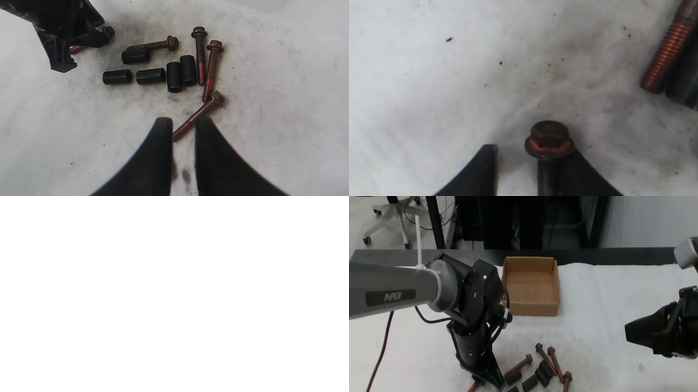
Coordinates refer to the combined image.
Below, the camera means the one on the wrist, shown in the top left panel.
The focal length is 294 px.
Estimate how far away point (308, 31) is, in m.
0.33
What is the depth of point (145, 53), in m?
0.37
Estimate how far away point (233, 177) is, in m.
0.07
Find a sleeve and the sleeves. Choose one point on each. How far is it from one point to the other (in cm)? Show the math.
Sleeve: pixel (136, 55), depth ~ 37.6 cm
Sleeves: pixel (118, 77), depth ~ 37.0 cm
Difference in the image plane ~ 3.5 cm
Depth difference = 37.6 - 37.0 = 0.6 cm
Distance = sqrt(difference in the image plane**2 + depth difference**2) = sqrt(3.5**2 + 0.6**2) = 3.6 cm
